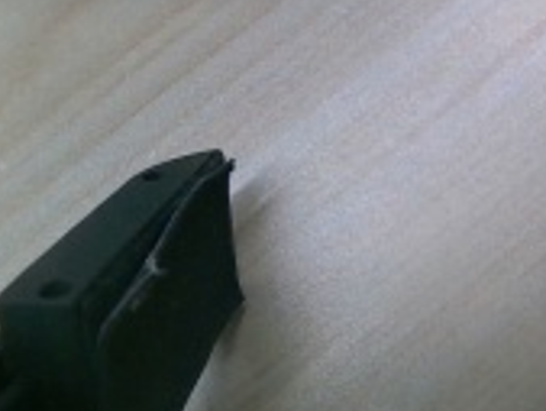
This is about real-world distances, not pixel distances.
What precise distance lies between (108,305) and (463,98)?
2.49 inches

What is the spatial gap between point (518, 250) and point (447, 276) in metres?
0.01

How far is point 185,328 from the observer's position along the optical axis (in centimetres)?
8.1

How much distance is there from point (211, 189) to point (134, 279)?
18 millimetres

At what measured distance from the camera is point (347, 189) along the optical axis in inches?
4.25

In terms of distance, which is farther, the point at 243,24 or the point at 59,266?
the point at 243,24

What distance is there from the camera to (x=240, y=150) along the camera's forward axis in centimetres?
11.3

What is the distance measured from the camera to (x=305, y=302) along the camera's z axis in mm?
106

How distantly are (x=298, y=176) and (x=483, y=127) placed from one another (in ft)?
0.10

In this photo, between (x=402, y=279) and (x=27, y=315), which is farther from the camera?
(x=402, y=279)

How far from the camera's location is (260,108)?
113mm

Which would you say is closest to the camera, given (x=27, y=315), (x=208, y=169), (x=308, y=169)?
(x=27, y=315)

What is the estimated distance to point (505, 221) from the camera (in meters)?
0.10

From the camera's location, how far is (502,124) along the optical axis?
10.5cm

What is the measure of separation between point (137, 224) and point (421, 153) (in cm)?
4.8

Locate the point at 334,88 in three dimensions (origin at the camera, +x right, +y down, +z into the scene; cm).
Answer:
(1.0, -1.8, 11.1)

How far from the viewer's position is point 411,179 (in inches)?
4.18

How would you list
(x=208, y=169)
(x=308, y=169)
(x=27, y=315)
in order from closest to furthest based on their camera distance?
(x=27, y=315)
(x=208, y=169)
(x=308, y=169)

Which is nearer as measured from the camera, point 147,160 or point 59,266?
point 59,266

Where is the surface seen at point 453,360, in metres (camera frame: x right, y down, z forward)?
(0.026, 0.023, 0.100)

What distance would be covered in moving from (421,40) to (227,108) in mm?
33

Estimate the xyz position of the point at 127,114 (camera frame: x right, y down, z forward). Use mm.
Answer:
(-22, -14, 117)

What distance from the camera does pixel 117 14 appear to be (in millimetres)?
121
